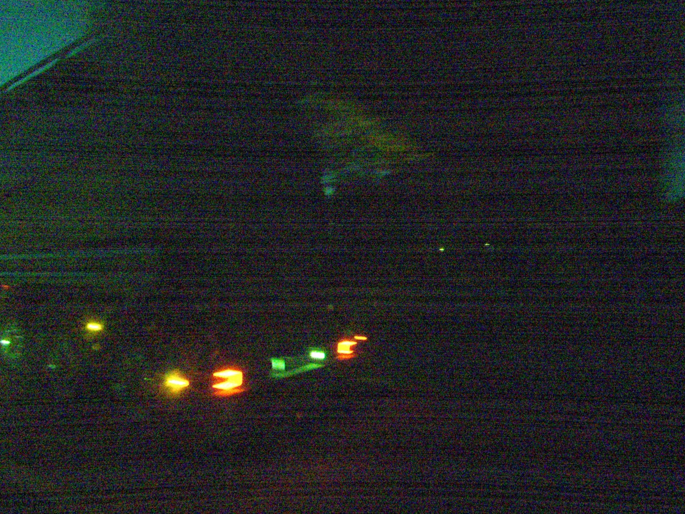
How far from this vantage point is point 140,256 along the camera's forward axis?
3.66 metres

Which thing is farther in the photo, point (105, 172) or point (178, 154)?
point (105, 172)

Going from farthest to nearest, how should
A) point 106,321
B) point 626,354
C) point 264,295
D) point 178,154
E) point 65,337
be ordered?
point 626,354 > point 65,337 > point 106,321 > point 178,154 > point 264,295

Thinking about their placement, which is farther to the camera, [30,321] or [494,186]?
[494,186]

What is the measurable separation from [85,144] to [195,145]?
1.46 metres

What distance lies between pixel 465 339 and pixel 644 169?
10765mm

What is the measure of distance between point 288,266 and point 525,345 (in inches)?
247

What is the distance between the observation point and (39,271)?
4.91m

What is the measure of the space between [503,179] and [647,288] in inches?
218

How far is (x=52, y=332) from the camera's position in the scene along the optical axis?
4.44 metres

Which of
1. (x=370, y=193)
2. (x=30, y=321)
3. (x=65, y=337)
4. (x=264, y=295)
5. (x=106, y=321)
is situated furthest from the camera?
(x=370, y=193)

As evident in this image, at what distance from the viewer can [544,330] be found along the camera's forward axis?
32.9 ft

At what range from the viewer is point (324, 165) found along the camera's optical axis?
4030 millimetres

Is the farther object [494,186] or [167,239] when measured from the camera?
[494,186]

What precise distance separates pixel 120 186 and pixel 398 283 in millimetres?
10782

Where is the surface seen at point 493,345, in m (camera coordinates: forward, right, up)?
(8.29, 3.05, -1.71)

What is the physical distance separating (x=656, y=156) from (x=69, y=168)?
52.0 ft

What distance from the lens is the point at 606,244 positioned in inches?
1391

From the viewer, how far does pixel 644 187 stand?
16608mm

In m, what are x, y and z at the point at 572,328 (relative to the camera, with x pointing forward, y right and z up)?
(9.68, 5.45, -1.63)

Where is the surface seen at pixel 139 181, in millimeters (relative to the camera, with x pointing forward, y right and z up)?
(3777, -1772, 635)

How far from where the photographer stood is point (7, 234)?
5626 mm

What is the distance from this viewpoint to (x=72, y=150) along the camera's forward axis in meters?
4.26
